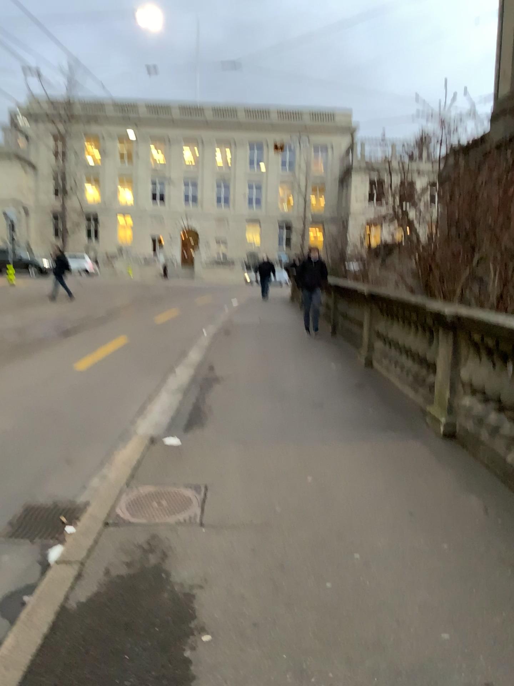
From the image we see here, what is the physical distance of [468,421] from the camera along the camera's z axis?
178 inches

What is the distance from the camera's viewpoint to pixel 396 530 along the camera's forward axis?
3.13 meters

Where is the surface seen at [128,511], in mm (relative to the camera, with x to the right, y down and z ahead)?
(-749, 1035, 3328)

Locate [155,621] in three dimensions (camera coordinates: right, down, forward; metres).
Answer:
(-0.41, 1.17, 2.32)

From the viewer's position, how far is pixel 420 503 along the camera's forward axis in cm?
347

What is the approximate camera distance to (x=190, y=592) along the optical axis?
2531mm

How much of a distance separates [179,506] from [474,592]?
167 centimetres

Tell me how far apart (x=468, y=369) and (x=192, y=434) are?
2345mm

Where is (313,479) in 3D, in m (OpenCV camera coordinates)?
(0.39, 0.98, 3.85)

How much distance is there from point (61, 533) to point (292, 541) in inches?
52.2

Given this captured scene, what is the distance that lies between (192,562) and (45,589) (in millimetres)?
679

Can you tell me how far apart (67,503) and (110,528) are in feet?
2.36

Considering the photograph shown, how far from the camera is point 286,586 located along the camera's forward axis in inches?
101

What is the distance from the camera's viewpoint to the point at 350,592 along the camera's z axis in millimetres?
2545

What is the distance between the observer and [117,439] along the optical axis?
4.98 m

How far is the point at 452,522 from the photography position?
3.23 metres

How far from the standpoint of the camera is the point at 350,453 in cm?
440
